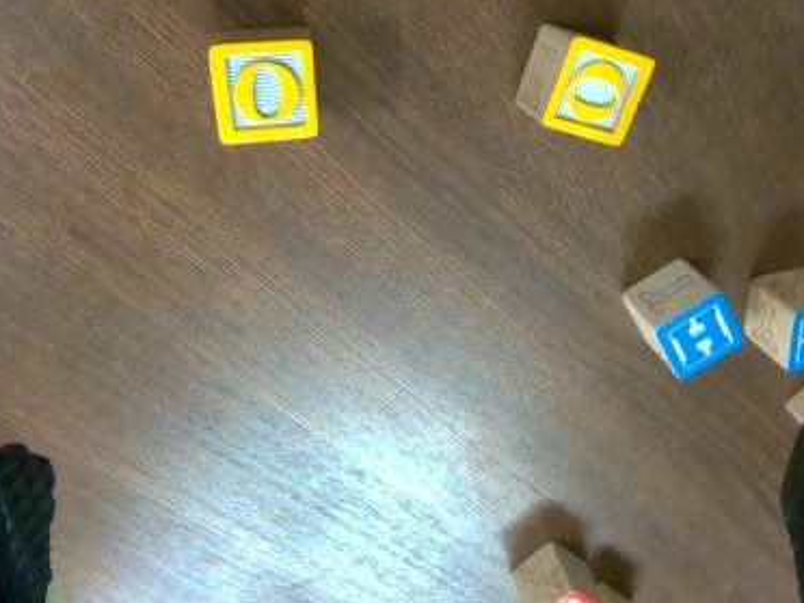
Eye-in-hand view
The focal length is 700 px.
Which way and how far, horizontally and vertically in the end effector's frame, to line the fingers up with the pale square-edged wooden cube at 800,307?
right 162 millimeters and down 77 millimeters
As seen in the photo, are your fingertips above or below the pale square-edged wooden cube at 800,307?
below
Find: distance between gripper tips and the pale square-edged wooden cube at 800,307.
244 millimeters
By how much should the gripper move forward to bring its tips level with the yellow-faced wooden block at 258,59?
137 millimeters
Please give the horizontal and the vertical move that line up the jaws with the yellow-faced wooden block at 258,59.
left 40 millimeters and up 27 millimeters
